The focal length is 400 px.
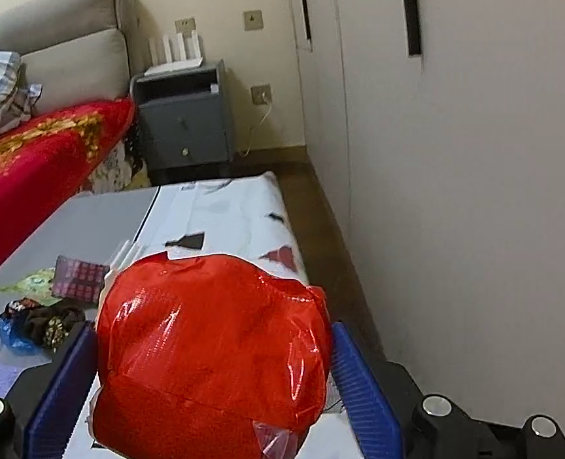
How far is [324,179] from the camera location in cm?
136.6

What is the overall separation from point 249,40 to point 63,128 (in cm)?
92.5

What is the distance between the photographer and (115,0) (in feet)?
4.31

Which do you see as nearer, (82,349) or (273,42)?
(82,349)

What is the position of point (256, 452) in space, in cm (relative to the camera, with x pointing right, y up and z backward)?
(-0.4, -5.3, -8.6)

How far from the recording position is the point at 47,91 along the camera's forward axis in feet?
4.21

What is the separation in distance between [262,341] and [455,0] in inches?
14.37

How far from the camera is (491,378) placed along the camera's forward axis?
1.078ft

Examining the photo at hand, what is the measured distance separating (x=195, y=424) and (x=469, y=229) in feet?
1.19

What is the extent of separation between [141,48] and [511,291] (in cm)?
165.9

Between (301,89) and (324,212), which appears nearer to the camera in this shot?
(324,212)

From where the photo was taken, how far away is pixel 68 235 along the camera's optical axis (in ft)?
2.17

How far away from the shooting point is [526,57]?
236 mm

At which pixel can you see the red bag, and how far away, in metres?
(212, 376), 0.092 metres

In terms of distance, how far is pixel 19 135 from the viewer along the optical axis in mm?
1009

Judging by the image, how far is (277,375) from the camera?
0.314 ft

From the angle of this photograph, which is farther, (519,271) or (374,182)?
(374,182)

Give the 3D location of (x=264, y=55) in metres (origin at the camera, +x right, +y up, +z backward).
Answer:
(-0.058, 0.753, -1.640)
